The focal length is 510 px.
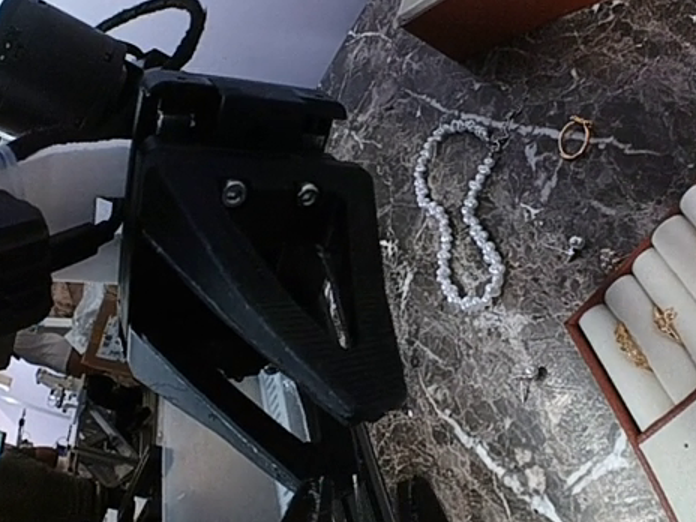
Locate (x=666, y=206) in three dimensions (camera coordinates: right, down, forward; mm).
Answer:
(139, -23, 193)

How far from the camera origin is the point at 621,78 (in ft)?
0.762

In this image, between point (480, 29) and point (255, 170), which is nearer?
point (255, 170)

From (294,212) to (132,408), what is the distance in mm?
3874

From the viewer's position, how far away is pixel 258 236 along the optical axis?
0.133m

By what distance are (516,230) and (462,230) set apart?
46mm

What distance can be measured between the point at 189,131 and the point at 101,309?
0.806m

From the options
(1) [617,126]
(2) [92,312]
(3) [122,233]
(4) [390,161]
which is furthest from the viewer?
(2) [92,312]

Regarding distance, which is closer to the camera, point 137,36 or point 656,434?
point 656,434

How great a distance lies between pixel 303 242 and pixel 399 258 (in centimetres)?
23.4

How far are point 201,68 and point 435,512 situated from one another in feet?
2.367

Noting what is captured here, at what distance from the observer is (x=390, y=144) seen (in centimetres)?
43.9

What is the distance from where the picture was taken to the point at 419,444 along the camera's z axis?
285 mm

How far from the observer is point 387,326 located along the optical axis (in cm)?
11.5

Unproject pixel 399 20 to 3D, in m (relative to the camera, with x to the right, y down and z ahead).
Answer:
(0.038, -0.180, 0.354)

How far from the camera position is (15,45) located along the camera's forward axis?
150mm

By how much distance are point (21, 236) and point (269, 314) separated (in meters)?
0.068

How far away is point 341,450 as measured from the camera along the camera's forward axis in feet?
0.411

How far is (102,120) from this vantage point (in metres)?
0.184

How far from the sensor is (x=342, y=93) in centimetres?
59.0

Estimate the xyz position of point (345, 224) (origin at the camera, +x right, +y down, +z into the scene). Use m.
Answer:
(-0.001, -0.010, 0.135)

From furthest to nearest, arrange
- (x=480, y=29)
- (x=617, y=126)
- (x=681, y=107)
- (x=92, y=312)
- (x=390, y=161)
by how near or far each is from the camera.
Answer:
(x=92, y=312) > (x=390, y=161) > (x=480, y=29) > (x=617, y=126) > (x=681, y=107)

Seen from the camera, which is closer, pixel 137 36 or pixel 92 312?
pixel 137 36
